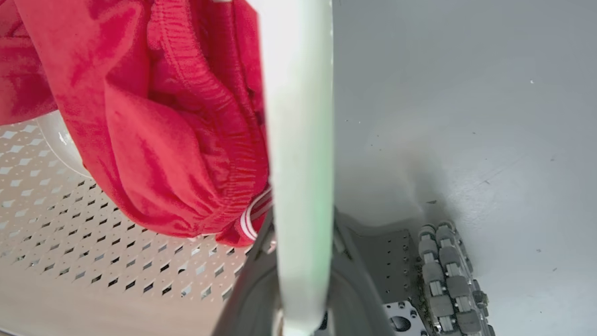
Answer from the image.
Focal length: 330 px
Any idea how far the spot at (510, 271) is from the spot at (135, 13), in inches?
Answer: Roughly 12.3 inches.
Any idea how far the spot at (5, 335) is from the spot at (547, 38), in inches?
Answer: Roughly 12.8 inches.
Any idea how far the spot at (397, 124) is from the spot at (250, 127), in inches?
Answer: Roughly 3.9 inches.
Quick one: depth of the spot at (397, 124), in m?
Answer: Roughly 0.227 meters.
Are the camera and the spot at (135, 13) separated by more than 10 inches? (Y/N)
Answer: N.
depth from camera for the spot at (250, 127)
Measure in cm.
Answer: Roughly 21.7 centimeters.
